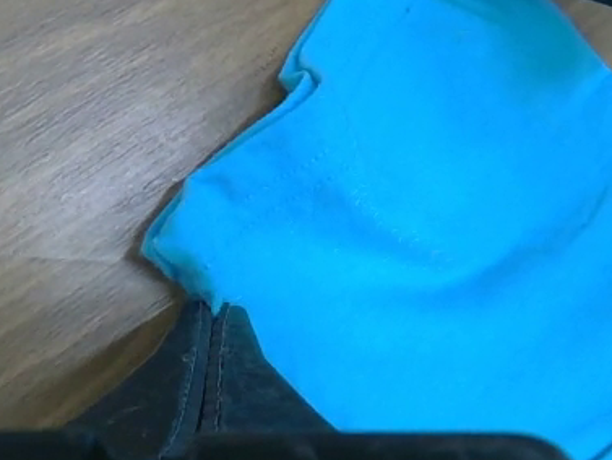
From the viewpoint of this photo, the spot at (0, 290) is 5.0 inches away.
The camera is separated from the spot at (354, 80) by 6.8 inches.
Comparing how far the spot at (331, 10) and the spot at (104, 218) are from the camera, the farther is the spot at (331, 10).
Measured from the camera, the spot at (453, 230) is 7.2 inches away.
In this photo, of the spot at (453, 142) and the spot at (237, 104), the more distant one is the spot at (453, 142).
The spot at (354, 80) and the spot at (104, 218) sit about 3.0 inches from each other.
